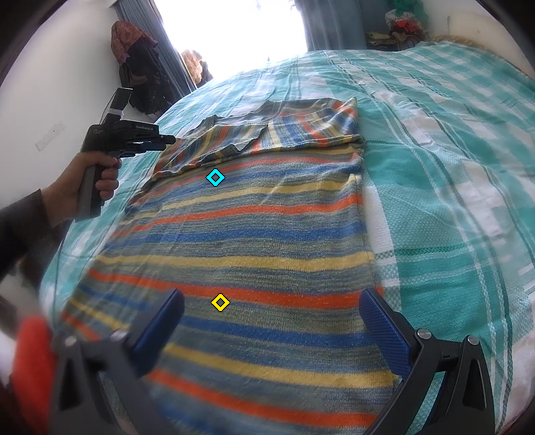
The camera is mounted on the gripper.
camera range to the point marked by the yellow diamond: 13 centimetres
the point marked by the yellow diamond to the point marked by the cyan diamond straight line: 15 centimetres
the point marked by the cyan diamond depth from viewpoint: 23 centimetres
